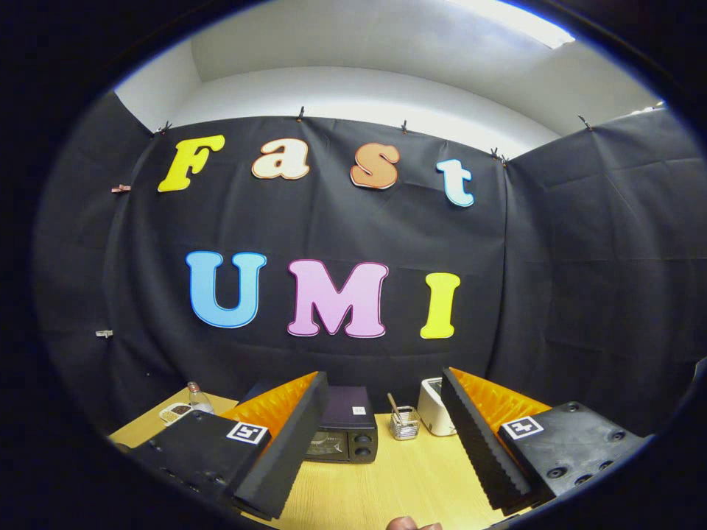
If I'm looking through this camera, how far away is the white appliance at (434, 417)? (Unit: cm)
55.3 cm.
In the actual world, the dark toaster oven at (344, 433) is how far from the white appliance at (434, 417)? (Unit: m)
0.330 m.
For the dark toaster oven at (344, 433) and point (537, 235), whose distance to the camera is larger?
Point (537, 235).
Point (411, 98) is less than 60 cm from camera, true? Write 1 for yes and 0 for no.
0
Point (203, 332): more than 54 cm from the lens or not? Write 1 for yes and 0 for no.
1
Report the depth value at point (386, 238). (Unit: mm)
934 mm.
